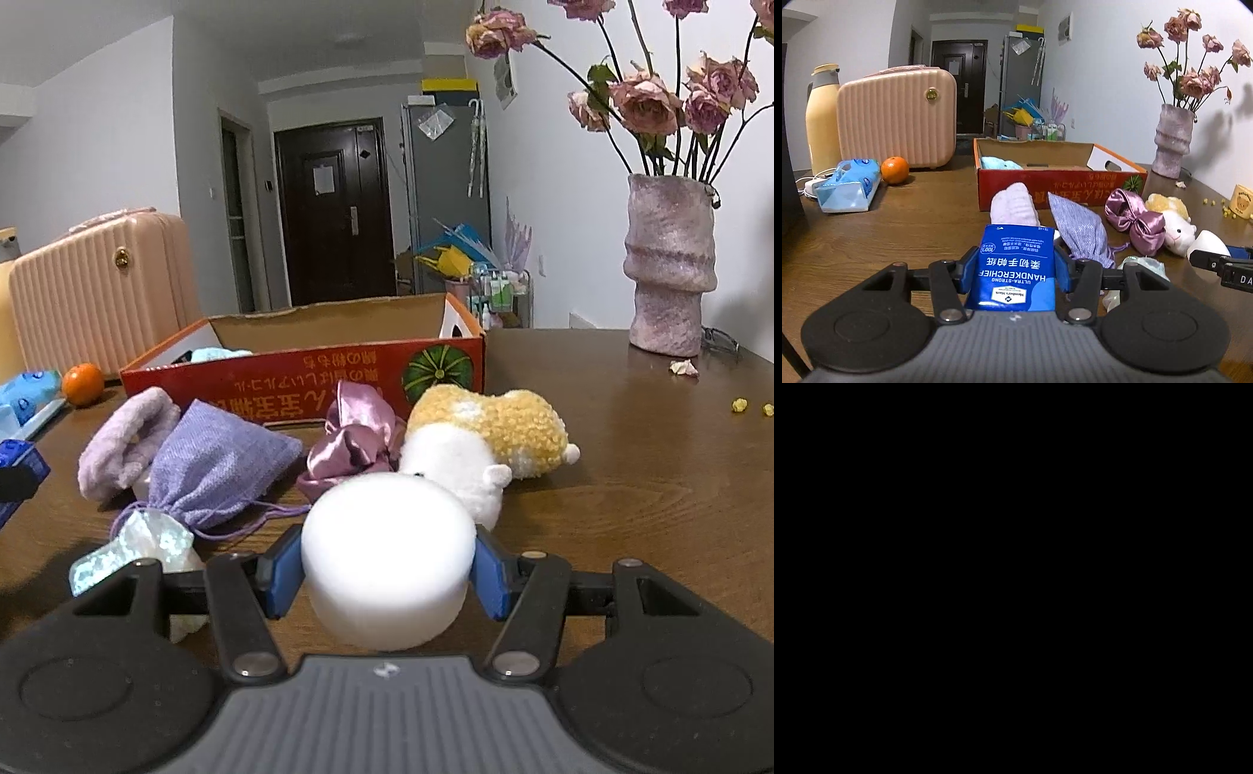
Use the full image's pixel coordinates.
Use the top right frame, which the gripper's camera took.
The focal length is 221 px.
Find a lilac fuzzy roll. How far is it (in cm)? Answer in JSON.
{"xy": [1014, 203], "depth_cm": 26.0}
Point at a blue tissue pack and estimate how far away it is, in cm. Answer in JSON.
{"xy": [848, 185], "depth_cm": 28.4}
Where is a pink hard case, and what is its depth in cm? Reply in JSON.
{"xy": [897, 117], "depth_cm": 41.6}
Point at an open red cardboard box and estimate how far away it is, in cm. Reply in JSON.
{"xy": [1061, 182], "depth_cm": 34.8}
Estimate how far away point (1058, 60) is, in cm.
211.1
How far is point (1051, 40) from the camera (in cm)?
226.2
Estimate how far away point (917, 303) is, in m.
0.180
